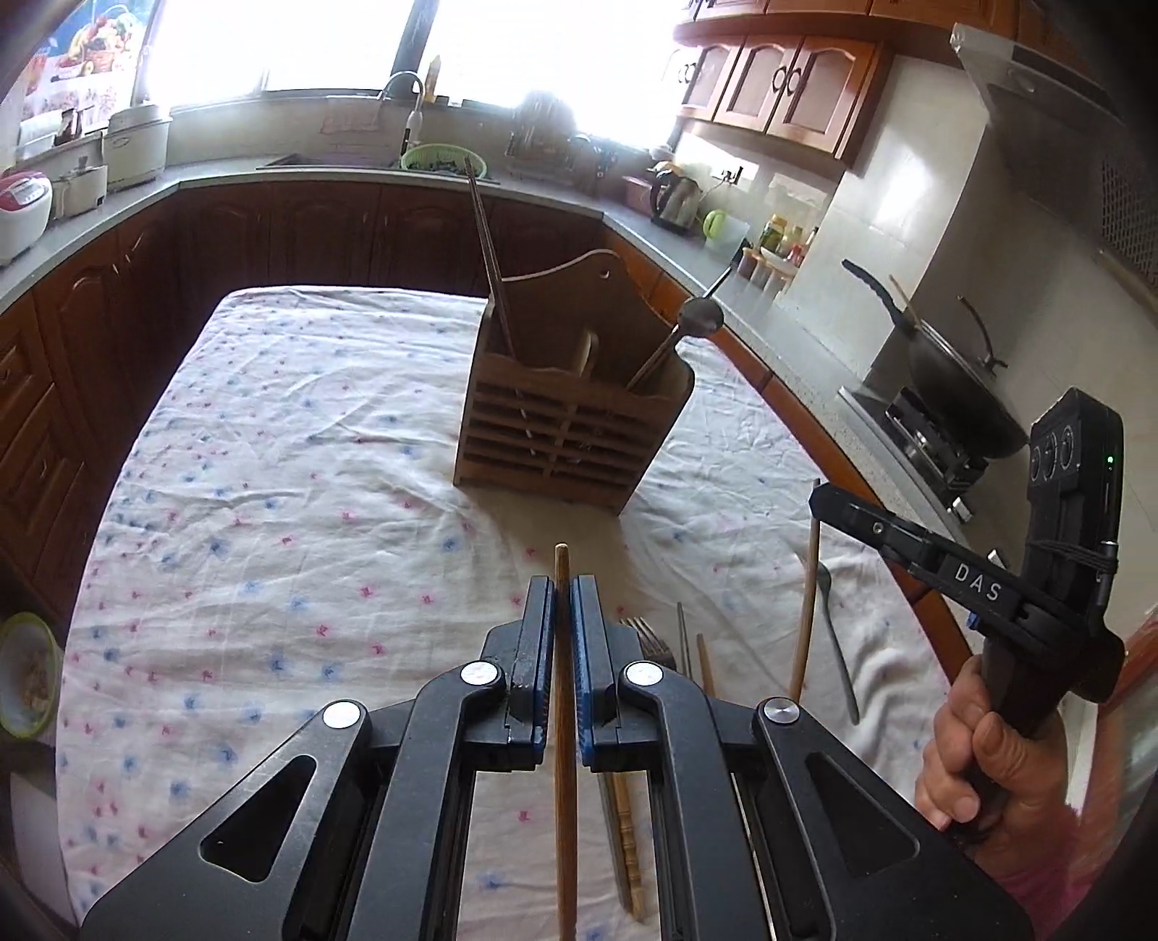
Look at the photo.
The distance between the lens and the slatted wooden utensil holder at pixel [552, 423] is 30.8 centimetres.
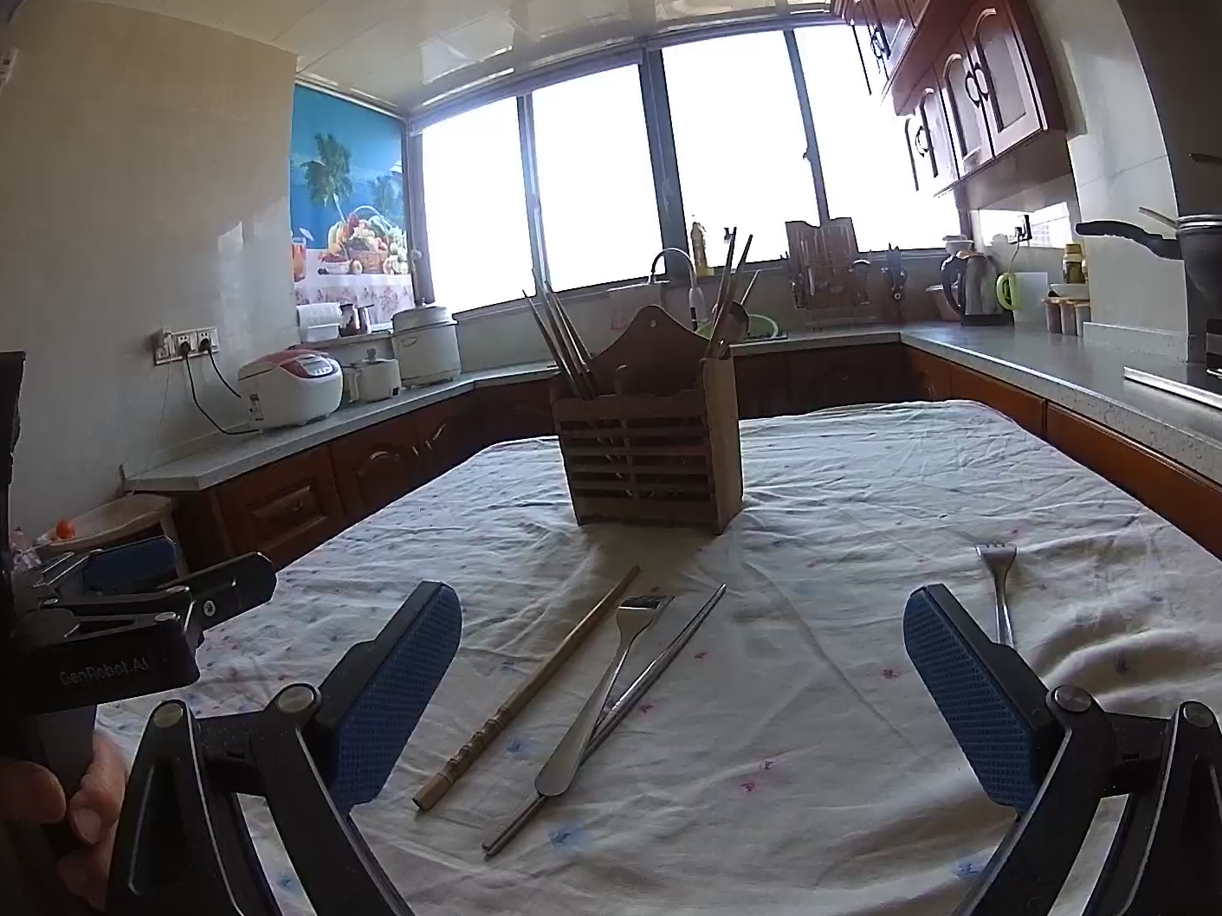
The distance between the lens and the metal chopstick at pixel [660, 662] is 26.0 centimetres.
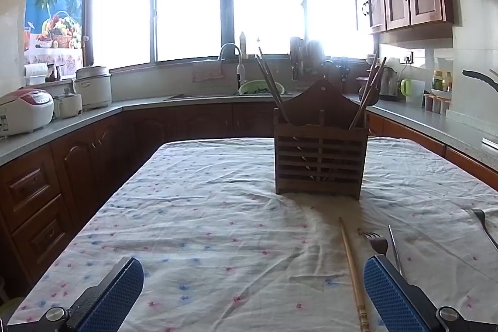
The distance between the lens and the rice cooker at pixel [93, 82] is 148.8 centimetres.
